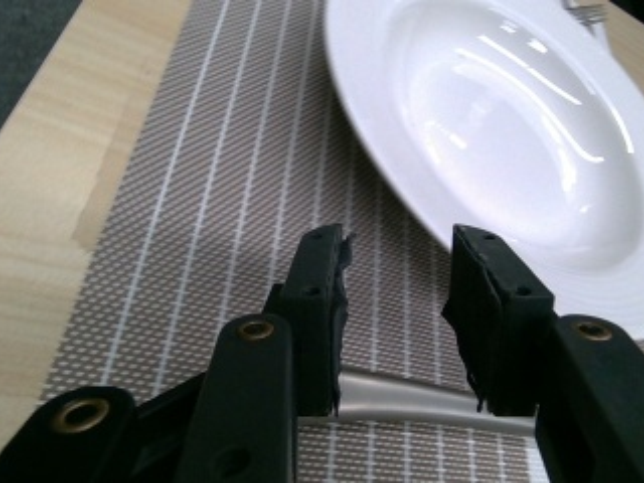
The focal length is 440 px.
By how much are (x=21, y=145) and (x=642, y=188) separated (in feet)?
0.867

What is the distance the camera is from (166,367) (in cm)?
12.2

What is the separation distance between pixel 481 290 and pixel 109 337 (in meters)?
0.096

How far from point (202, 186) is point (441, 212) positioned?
3.14 inches

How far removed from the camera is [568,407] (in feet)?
0.203

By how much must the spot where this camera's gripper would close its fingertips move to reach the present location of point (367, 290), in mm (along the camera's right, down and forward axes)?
(-4, 10, 43)

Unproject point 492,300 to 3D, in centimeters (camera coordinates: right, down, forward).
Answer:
(3.1, 1.1, 7.7)

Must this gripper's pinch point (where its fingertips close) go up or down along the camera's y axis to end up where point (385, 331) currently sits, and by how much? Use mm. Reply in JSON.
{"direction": "down", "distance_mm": 24}

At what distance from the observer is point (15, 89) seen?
818 millimetres

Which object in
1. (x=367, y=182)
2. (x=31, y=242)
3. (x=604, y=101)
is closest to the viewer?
(x=31, y=242)

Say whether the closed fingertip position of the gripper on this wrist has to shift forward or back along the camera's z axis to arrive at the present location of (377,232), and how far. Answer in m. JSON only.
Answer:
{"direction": "forward", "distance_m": 0.056}

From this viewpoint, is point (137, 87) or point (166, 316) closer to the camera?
point (166, 316)

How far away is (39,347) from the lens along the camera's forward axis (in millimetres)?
114

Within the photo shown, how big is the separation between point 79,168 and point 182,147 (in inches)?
1.23

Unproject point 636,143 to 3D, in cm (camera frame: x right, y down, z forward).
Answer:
(17.3, -5.4, 22.3)

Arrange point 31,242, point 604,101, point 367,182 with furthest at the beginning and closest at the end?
1. point 604,101
2. point 367,182
3. point 31,242

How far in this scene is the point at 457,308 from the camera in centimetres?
9.4

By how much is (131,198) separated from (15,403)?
0.061 meters

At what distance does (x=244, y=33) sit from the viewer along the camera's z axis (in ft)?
0.618

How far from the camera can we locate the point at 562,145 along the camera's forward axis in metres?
0.232

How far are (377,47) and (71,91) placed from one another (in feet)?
0.358

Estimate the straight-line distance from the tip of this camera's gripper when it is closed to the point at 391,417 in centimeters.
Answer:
5.5

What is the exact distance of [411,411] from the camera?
140 mm

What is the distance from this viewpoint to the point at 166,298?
0.130 metres

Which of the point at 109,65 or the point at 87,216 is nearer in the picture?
the point at 87,216

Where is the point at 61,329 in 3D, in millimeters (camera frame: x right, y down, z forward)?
(-66, 22, 117)

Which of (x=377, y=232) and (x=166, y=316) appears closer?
(x=166, y=316)
